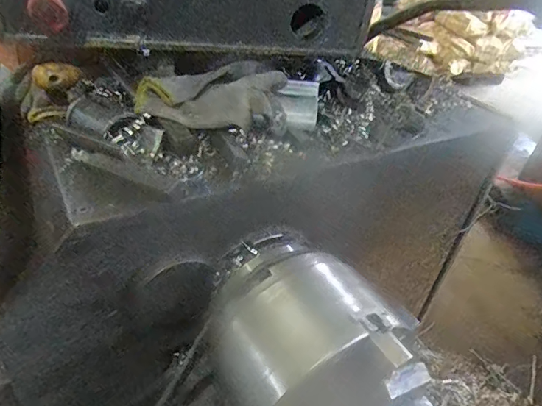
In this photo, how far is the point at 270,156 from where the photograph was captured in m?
0.492

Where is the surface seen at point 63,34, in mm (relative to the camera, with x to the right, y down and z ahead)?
(-238, -193, 482)

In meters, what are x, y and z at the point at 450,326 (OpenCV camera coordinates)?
(0.735, 0.506, 1.726)

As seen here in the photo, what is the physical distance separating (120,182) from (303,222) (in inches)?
9.53

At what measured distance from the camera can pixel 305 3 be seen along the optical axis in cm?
51.7

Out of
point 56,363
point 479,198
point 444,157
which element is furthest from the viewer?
point 479,198

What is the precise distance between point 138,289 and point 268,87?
0.916 feet

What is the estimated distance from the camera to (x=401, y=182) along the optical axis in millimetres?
635

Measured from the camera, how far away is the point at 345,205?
0.590 meters

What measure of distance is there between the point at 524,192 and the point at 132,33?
7.166 feet

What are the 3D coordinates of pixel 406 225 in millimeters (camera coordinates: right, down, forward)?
(230, 38, 715)

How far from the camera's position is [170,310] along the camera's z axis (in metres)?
0.505

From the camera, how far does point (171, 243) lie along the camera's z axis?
44.6 cm

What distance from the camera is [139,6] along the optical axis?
48.2 cm

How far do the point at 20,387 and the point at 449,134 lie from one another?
0.653m

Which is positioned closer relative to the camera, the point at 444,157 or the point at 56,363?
the point at 56,363

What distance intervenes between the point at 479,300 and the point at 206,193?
70.07 inches

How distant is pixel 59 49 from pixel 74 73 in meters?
0.030

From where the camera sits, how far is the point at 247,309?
0.436m

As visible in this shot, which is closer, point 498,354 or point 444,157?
point 444,157

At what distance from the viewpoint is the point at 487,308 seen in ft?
6.011

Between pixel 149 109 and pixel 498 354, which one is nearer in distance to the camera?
pixel 149 109

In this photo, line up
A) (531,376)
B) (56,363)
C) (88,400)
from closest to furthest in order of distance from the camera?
(56,363), (88,400), (531,376)
